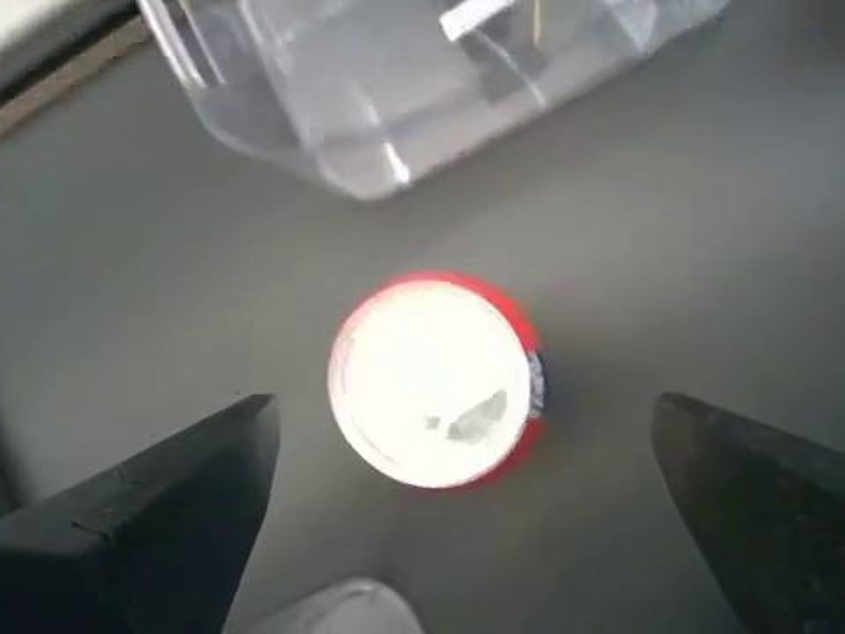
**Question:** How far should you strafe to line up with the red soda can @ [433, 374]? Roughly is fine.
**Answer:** 5 mm left

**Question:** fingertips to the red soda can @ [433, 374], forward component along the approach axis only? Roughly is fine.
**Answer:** 41 mm

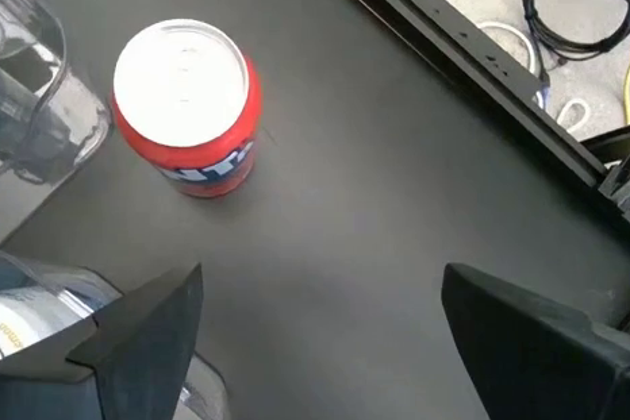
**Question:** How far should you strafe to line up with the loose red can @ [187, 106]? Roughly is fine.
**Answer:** 50 mm left

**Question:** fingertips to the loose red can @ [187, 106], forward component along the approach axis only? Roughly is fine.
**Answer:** 86 mm

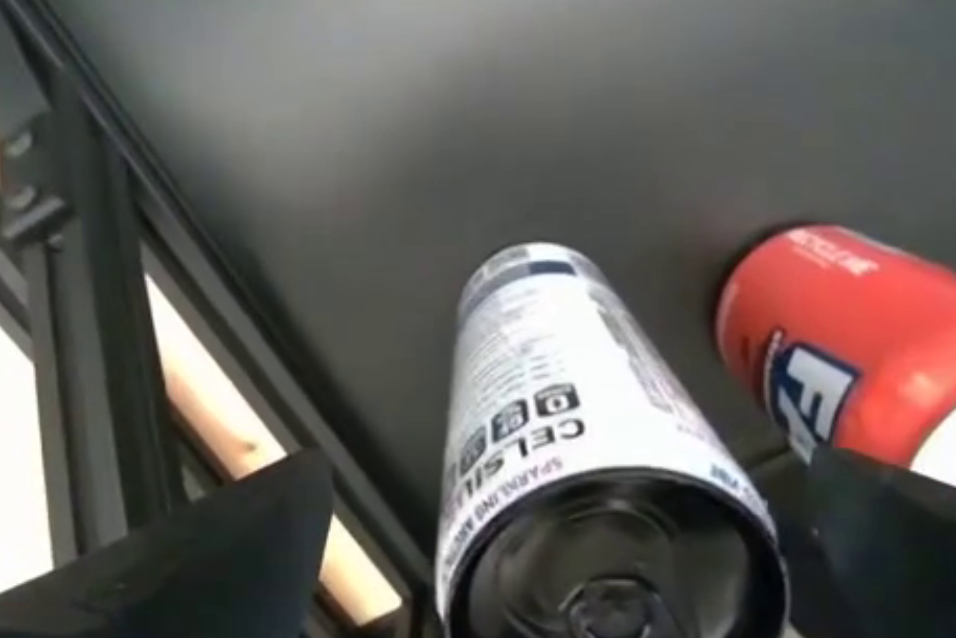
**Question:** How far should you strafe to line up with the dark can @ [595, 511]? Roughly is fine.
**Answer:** 2 mm right

